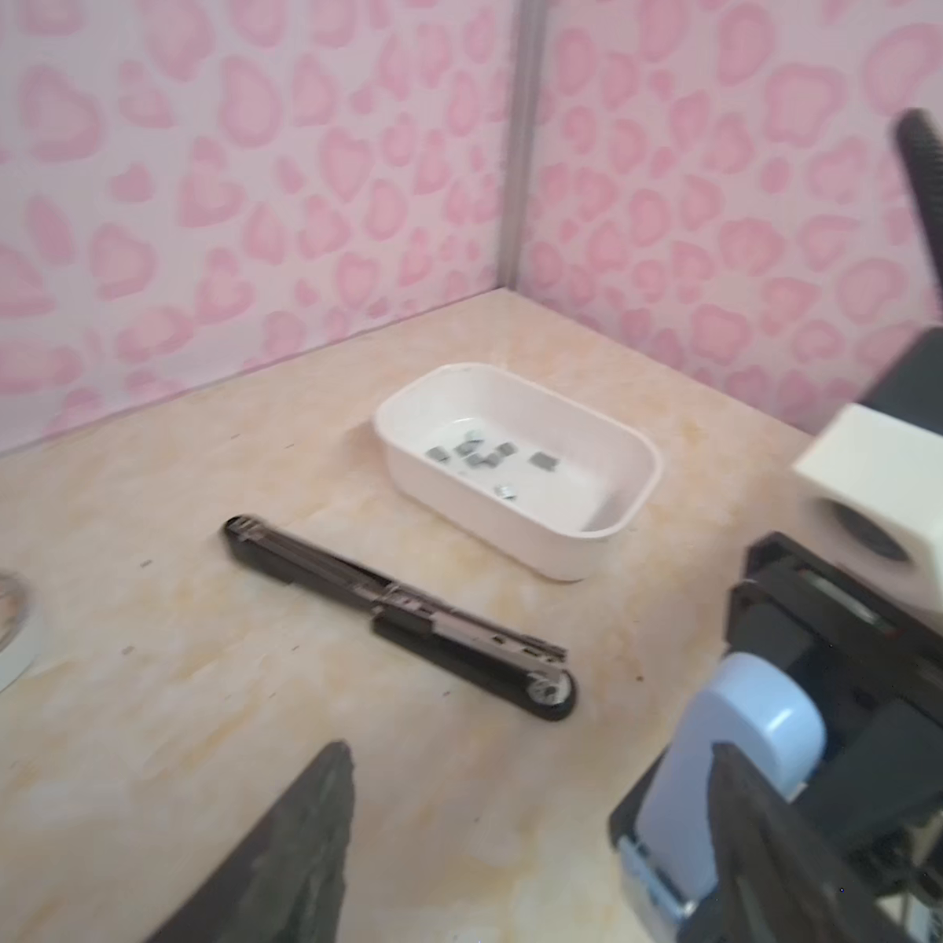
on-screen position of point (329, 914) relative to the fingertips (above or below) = below
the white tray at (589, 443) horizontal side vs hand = right
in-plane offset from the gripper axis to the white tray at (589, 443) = 70 mm to the right; 126 mm down
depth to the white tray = 528 mm
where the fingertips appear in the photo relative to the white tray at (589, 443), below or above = below
